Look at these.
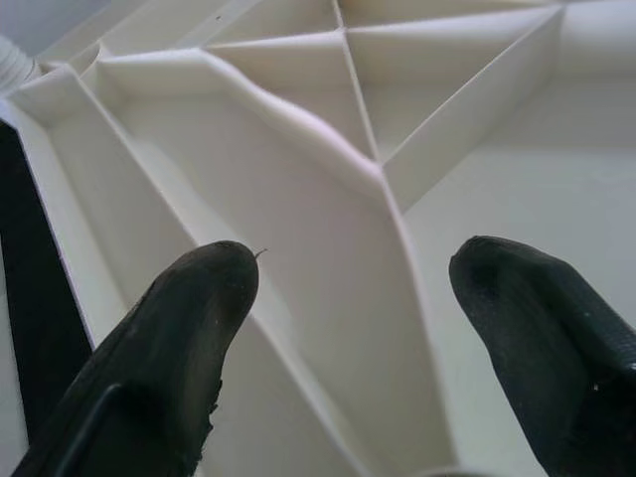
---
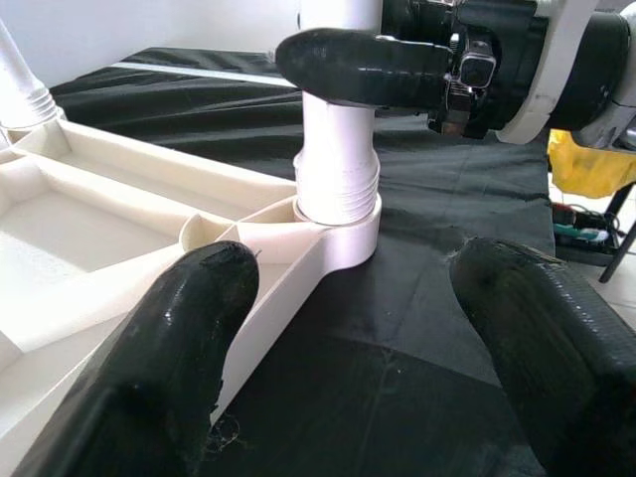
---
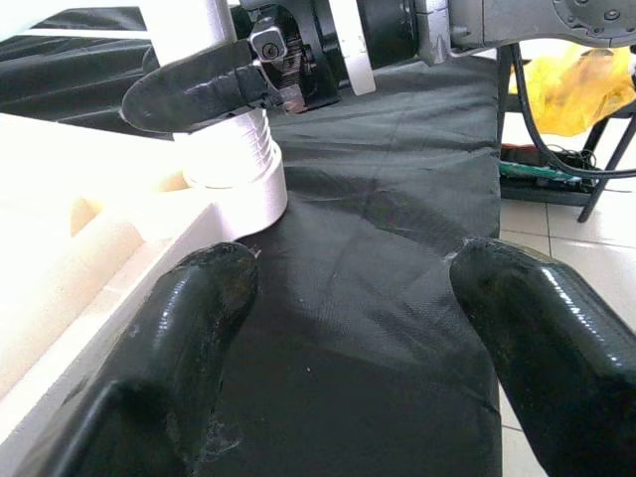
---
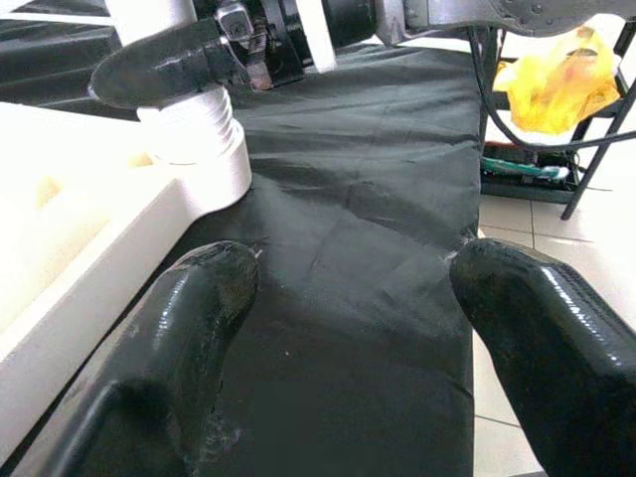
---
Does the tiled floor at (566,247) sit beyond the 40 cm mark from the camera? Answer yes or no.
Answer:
Yes
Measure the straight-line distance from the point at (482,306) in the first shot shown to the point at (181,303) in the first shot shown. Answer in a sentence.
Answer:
In the real scene, the point at (482,306) in the first shot shown and the point at (181,303) in the first shot shown are separated by 6.2 cm, point to point.
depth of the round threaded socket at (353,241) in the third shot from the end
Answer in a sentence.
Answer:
Relative to the camera, the round threaded socket at (353,241) in the third shot from the end sits at a depth of 26.5 cm.
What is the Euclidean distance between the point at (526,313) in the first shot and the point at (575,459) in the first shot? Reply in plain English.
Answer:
Straight-line distance, the point at (526,313) in the first shot to the point at (575,459) in the first shot: 2.3 cm.
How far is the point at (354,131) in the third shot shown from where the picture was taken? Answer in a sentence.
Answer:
The point at (354,131) in the third shot shown sits 32.8 cm from the camera.
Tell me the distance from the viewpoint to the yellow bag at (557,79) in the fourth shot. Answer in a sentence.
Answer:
Seen from the camera, the yellow bag at (557,79) in the fourth shot lies at a depth of 85.1 cm.
